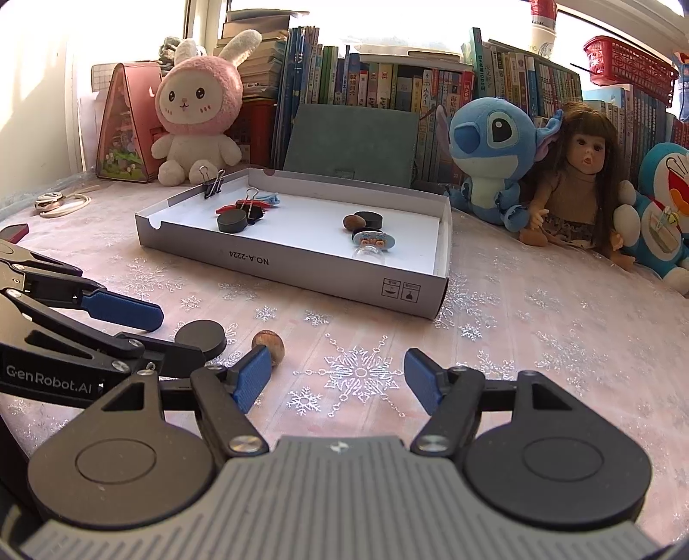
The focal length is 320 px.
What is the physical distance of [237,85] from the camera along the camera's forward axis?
1.480ft

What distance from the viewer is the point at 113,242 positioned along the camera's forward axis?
11.53 inches

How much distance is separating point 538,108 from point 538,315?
1.495 feet

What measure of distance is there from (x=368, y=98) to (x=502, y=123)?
0.890 ft

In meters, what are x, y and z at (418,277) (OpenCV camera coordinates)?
(0.053, 0.002, 0.214)

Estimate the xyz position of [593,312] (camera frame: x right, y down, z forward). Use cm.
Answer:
(25.3, 3.8, 24.7)

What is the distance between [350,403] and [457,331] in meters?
0.102

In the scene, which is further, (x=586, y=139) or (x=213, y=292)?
(x=586, y=139)

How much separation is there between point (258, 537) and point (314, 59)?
24.84 inches

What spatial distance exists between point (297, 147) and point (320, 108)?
85mm

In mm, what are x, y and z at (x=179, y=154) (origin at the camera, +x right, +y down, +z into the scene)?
(-284, -211, 487)

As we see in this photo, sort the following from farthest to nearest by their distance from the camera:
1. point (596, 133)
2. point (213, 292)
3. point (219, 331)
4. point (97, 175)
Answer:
point (97, 175), point (596, 133), point (213, 292), point (219, 331)

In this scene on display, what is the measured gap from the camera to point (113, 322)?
0.534 feet

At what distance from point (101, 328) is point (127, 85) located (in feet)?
1.686

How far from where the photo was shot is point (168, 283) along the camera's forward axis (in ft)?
0.792

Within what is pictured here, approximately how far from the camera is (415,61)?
465mm

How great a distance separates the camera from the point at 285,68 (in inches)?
20.06

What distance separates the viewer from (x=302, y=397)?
6.37 inches

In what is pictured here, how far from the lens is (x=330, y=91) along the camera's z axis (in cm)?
53.2

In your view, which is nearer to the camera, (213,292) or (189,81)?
(213,292)

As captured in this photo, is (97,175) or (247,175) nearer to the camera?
(247,175)

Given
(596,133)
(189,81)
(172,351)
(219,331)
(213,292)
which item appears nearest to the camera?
(172,351)

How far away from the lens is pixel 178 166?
486mm
